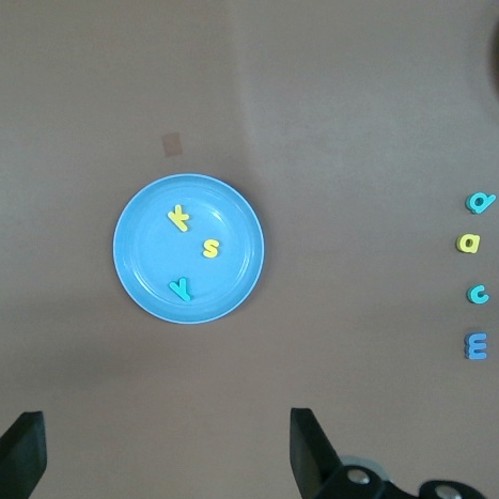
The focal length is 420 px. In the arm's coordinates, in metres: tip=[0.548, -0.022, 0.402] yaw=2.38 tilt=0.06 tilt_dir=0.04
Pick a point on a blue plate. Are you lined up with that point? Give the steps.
Blue plate: pixel (139, 230)
Spot straight below the gripper: (200, 268)
Offset right in the picture: about -0.081 m
Offset up in the picture: about 0.053 m
Picture right, in the arm's axes = (cos(yaw), sin(yaw)) = (cos(2.38), sin(2.38)) = (-0.724, 0.690)
Picture up, in the arm's axes = (-sin(yaw), cos(yaw)) = (-0.690, -0.724)
Move = offset right * picture right + offset up * picture up = -0.081 * (-0.724, 0.690) + 0.053 * (-0.690, -0.724) = (0.022, -0.094) m
Target = tip + move = (0.548, -0.022) + (0.022, -0.094) = (0.570, -0.116) m
Distance to move = sqrt(0.022^2 + (-0.094)^2) = 0.097 m
Lined up (within 0.02 m)? 0.097 >= 0.02, so no
